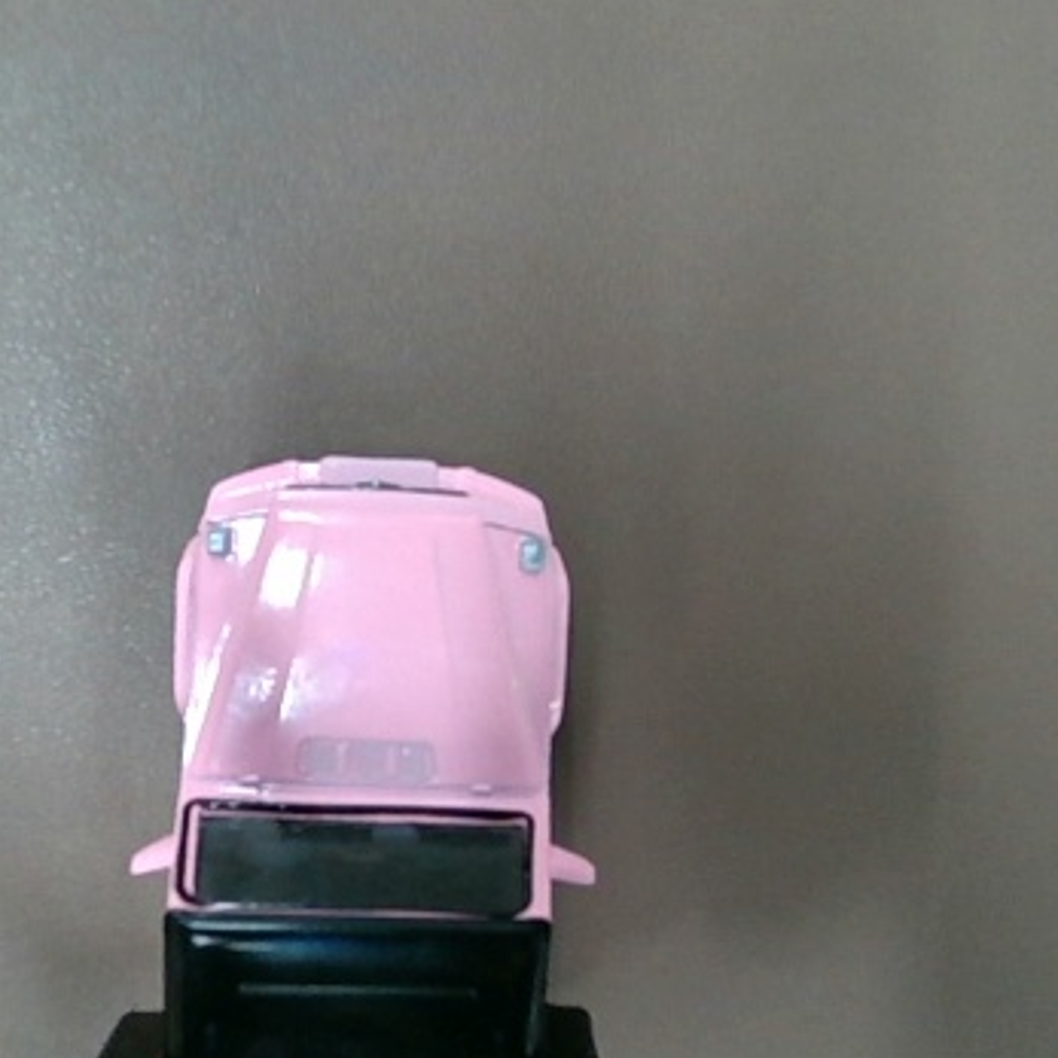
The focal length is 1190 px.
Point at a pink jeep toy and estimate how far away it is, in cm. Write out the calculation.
Location: (370, 602)
Endpoints: (361, 909), (375, 458)
Apparent span = √((375 − 361)² + (909 − 458)²) = 451 px
Real span ≈ 5.2 cm
Depth = focal length × real span / apparent span = 1190 × 5.2 / 451 = 13.7 cm
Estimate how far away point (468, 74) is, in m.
0.167
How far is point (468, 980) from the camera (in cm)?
12.9
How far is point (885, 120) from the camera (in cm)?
17.3
